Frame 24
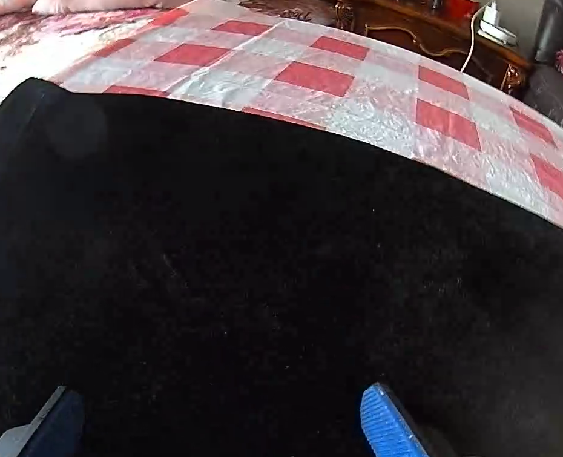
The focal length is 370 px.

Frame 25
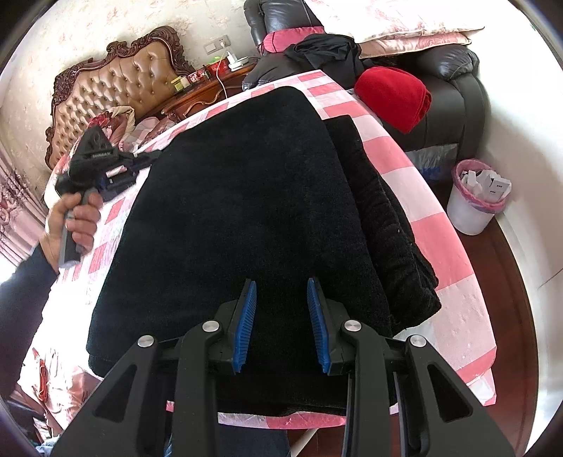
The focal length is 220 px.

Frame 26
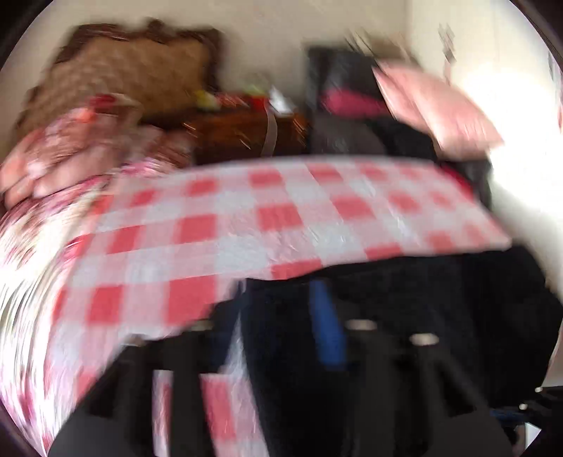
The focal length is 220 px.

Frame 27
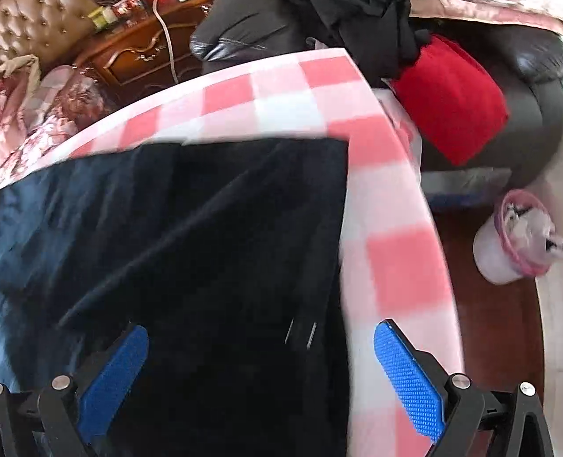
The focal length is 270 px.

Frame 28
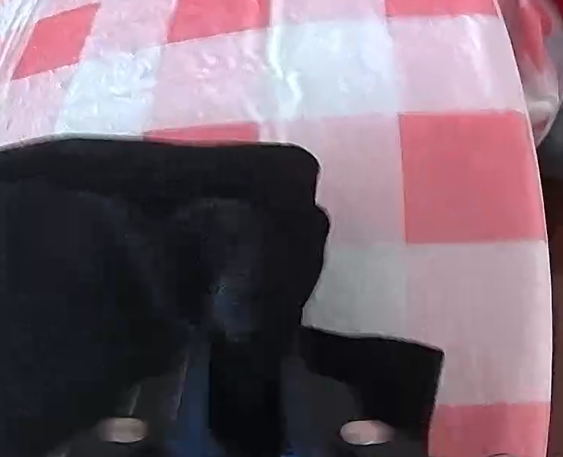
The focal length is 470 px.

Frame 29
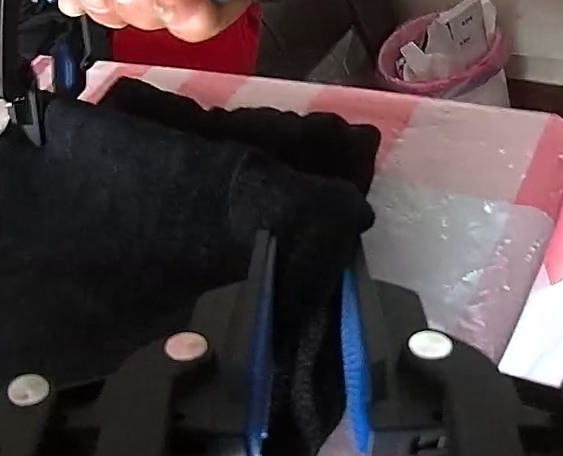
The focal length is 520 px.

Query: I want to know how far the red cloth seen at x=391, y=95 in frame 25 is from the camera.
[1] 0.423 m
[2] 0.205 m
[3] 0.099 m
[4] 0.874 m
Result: 1
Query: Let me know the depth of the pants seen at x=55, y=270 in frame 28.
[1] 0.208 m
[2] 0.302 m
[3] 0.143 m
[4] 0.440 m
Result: 3
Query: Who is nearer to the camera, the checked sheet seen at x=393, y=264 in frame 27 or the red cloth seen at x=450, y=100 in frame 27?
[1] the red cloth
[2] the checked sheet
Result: 2
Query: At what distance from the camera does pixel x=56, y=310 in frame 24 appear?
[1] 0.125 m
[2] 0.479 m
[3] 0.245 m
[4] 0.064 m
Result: 1
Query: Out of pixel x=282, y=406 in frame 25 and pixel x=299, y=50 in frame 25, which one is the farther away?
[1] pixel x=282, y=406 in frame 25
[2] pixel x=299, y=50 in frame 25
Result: 2
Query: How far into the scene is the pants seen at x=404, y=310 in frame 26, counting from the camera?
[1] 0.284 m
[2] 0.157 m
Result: 2
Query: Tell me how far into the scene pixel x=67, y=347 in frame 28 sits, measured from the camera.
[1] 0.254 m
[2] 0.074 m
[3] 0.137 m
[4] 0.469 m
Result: 3
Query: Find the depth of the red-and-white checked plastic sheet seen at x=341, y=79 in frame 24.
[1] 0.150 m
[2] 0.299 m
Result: 2
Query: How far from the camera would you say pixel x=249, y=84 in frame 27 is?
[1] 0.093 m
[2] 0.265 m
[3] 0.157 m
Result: 2
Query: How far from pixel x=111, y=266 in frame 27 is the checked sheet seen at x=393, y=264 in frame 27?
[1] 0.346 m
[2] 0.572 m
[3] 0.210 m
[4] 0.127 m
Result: 3
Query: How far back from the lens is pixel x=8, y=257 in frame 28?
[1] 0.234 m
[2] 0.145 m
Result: 2
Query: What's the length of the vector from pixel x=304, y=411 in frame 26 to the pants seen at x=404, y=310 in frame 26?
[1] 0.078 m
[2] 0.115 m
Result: 2
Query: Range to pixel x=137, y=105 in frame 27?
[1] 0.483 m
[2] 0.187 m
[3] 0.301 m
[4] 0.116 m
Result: 3
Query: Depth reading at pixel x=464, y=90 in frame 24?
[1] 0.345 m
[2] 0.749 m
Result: 1
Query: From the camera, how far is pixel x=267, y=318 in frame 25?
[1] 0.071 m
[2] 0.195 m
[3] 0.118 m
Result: 3
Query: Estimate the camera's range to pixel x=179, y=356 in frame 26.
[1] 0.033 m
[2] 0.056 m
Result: 2
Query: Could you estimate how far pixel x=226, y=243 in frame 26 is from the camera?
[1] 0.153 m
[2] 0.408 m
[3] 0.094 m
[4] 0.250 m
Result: 4
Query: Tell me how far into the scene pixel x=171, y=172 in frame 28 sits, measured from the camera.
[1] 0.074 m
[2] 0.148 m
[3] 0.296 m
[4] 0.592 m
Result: 2
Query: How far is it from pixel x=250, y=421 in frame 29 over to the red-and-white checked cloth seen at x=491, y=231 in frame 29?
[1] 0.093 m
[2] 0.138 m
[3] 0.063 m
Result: 1
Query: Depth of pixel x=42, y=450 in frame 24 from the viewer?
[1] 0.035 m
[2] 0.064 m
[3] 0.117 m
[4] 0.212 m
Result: 2
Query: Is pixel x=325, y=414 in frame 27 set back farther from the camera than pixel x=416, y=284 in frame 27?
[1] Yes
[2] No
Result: 2
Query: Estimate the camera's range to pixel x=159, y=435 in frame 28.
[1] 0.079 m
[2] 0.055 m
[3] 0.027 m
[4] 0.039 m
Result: 1
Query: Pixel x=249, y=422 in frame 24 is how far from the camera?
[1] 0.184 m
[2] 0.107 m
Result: 2
